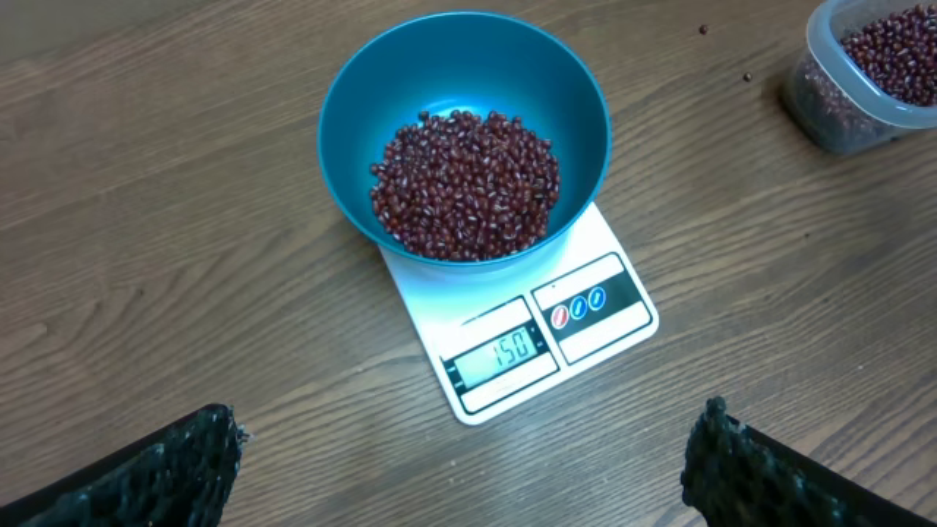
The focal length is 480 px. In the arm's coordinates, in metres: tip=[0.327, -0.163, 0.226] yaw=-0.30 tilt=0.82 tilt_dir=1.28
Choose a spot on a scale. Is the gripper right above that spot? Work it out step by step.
Scale: at (521, 322)
Spot straight below the gripper: (467, 440)
Offset right in the picture ~ 0.035 m
Offset up in the picture ~ 0.075 m
Picture right, in the arm's axes = (cos(yaw), sin(yaw)) = (cos(-0.30), sin(-0.30)) = (0.955, -0.296)
Picture up, in the arm's axes = (-sin(yaw), cos(yaw)) = (0.296, 0.955)
Move = offset right * picture right + offset up * picture up = 0.035 * (0.955, -0.296) + 0.075 * (0.296, 0.955) = (0.056, 0.061) m
Target = tip + move = (0.327, -0.163) + (0.056, 0.061) = (0.383, -0.102) m
Length of the move = sqrt(0.056**2 + 0.061**2) = 0.083 m
Lined up (within 0.02 m)? 0.083 >= 0.02, so no
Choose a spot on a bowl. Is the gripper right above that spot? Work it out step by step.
Bowl: at (476, 63)
Spot straight below the gripper: (467, 440)
Offset right in the picture ~ 0.002 m
Offset up in the picture ~ 0.243 m
Picture right, in the arm's axes = (cos(yaw), sin(yaw)) = (cos(-0.30), sin(-0.30)) = (0.955, -0.296)
Picture up, in the arm's axes = (-sin(yaw), cos(yaw)) = (0.296, 0.955)
Move = offset right * picture right + offset up * picture up = 0.002 * (0.955, -0.296) + 0.243 * (0.296, 0.955) = (0.074, 0.231) m
Target = tip + move = (0.327, -0.163) + (0.074, 0.231) = (0.401, 0.068) m
Length of the move = sqrt(0.074**2 + 0.231**2) = 0.243 m
Lined up (within 0.02 m)? 0.243 >= 0.02, so no
